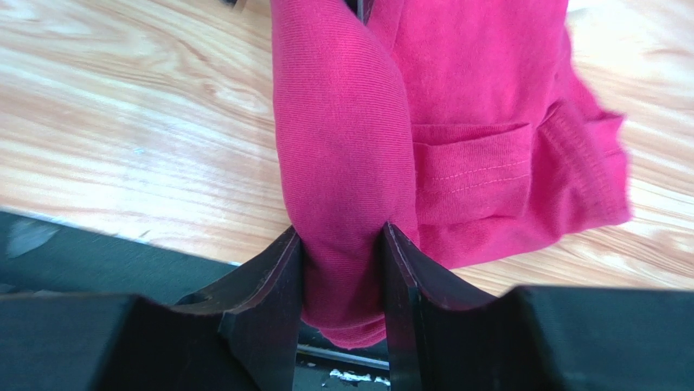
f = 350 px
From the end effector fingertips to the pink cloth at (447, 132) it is 7 cm.
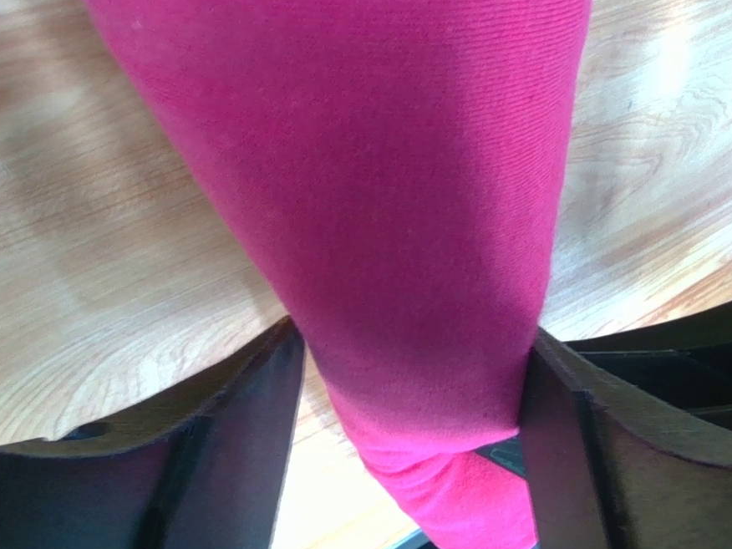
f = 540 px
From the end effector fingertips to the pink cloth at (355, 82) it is 8 cm.
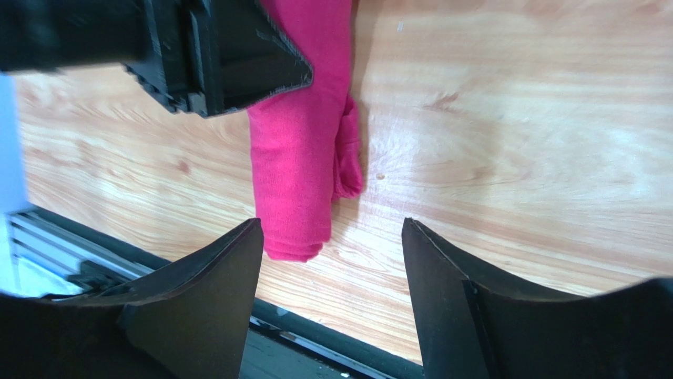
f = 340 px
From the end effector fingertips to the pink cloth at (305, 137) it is 10 cm.
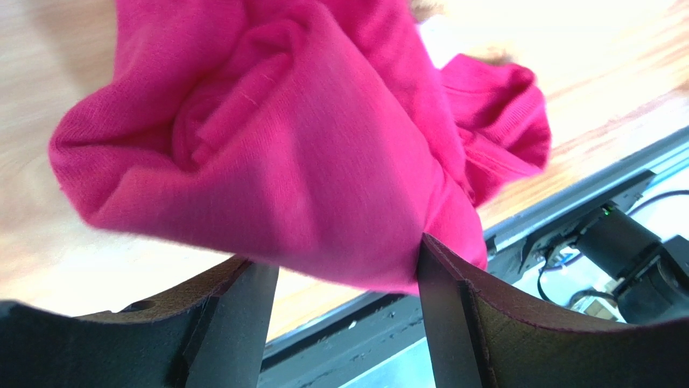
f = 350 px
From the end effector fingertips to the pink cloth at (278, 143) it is 6 cm.
